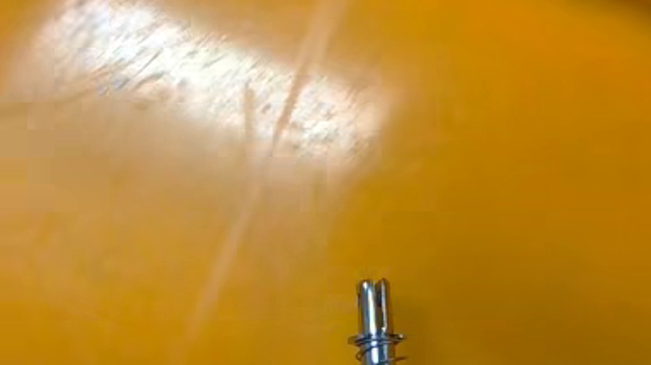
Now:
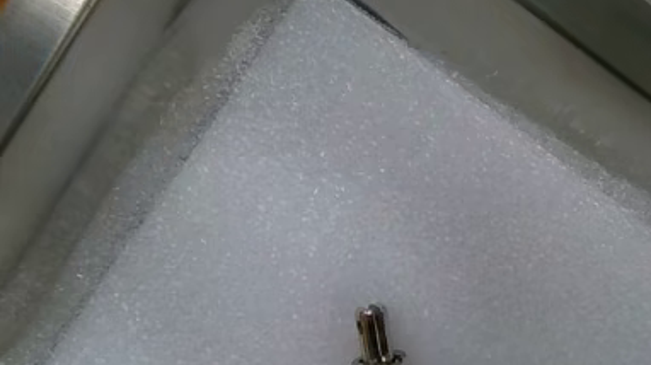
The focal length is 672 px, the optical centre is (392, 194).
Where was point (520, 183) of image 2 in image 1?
out of view
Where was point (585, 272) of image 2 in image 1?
out of view
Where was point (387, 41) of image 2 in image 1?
out of view
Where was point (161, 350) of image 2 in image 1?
out of view
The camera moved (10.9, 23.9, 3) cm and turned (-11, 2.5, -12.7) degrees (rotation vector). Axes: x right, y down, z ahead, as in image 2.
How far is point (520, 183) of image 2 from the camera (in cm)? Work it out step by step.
Same point in image 1: out of view, so can't triangulate
Depth by eye ~ 12.7 cm
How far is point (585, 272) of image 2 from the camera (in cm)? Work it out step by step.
Same point in image 1: out of view, so can't triangulate
Depth by eye ~ 12.9 cm
